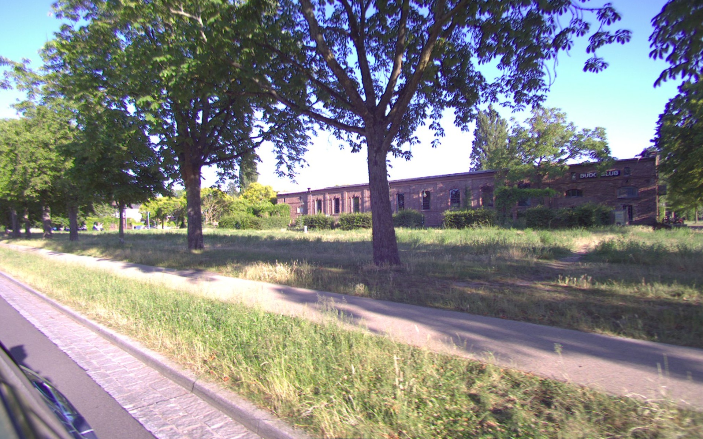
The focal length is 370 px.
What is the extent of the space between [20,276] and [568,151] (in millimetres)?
44352

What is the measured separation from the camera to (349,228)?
40.8 m

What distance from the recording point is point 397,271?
27.1 feet

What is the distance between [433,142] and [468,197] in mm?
37649

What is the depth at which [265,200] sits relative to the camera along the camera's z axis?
225 ft

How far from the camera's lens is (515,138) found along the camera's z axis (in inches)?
1530

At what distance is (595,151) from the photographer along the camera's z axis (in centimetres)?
3471

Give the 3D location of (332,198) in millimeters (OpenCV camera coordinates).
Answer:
(-2283, -3335, 62302)

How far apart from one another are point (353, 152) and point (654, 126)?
25.6m

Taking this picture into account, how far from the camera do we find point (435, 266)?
8.69 m

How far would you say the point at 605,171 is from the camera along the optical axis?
33.3 meters

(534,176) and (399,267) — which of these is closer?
(399,267)

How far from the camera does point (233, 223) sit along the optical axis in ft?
184

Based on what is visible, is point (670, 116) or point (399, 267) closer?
point (399, 267)

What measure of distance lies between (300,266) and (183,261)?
534 cm

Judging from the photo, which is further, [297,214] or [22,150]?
[297,214]

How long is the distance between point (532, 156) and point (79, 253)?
135ft

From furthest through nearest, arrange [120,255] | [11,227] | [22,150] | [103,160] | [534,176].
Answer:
[11,227] → [534,176] → [22,150] → [103,160] → [120,255]

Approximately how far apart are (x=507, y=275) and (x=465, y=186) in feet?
135

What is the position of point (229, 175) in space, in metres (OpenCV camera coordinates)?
(-6.41, -2.26, 19.98)

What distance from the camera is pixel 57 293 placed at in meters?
7.95

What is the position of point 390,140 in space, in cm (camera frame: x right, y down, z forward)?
(105, -179, 865)

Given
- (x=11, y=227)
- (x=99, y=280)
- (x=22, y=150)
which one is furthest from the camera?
(x=11, y=227)
